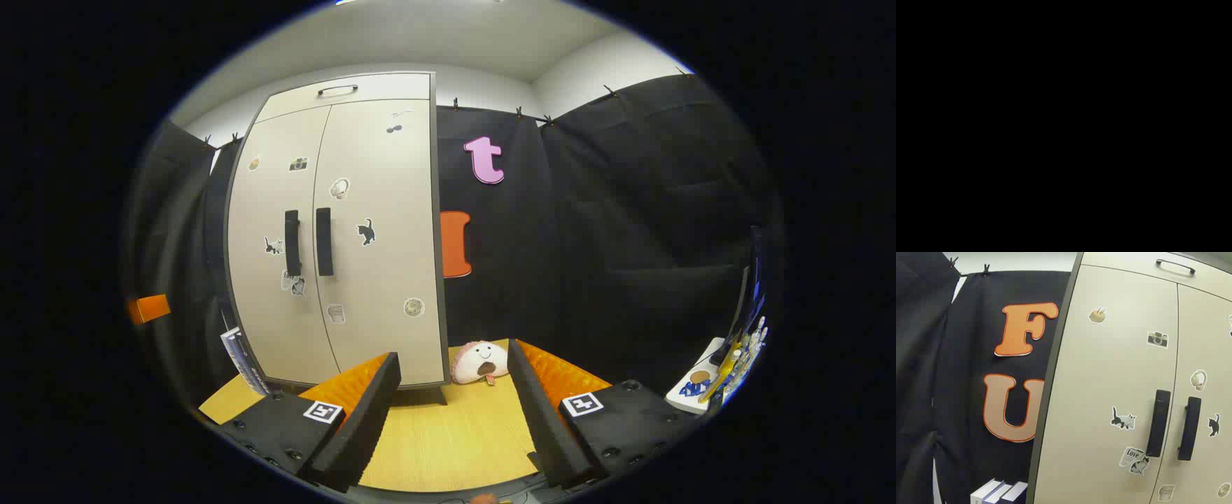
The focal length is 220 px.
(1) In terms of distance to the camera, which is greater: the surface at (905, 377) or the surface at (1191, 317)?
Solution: surface at (905, 377)
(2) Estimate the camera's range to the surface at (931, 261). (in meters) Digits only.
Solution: 0.80
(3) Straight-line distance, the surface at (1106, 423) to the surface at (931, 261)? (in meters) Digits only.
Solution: 1.14
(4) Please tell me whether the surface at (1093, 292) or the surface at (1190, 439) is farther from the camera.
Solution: surface at (1093, 292)
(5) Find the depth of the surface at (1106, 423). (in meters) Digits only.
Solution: 0.43
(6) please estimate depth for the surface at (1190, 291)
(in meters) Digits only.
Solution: 0.47
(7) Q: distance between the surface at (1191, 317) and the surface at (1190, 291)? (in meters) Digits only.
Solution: 0.09
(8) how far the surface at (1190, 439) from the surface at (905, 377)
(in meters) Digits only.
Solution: 1.05
